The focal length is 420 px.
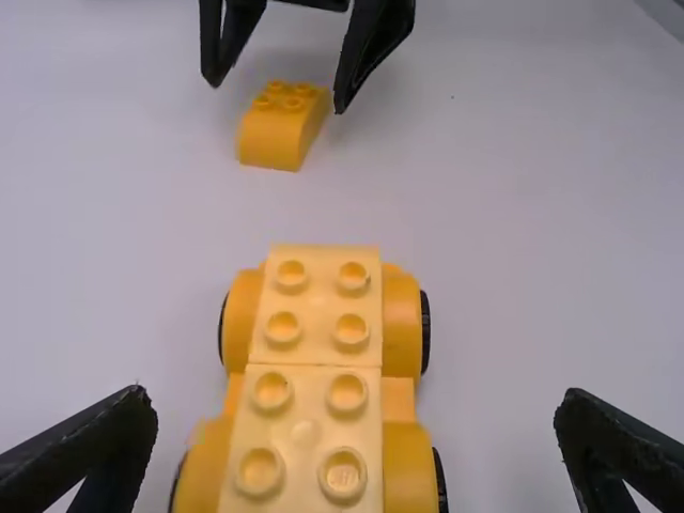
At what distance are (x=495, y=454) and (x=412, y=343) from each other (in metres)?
0.043

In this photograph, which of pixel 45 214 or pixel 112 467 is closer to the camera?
pixel 112 467

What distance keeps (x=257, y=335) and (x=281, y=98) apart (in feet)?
0.493

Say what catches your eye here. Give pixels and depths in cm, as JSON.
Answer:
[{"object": "car", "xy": [315, 364], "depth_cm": 9.7}]

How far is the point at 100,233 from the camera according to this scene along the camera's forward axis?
181mm

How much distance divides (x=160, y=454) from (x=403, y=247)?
11.3cm

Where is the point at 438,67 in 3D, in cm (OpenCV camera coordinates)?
(5.9, -13.0, 28.0)

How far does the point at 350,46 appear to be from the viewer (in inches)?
7.44

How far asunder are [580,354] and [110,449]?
0.456 ft

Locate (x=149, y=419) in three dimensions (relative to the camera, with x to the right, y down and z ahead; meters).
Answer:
(-0.045, 0.036, 0.093)

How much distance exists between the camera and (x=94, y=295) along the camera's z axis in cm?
15.9

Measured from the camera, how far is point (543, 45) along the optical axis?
0.988 feet

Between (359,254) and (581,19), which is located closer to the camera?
(359,254)

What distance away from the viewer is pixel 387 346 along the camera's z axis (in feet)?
0.368

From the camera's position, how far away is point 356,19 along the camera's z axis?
186mm

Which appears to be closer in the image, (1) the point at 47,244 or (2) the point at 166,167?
(1) the point at 47,244

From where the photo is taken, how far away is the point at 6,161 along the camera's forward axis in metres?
0.215

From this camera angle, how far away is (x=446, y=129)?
0.231m
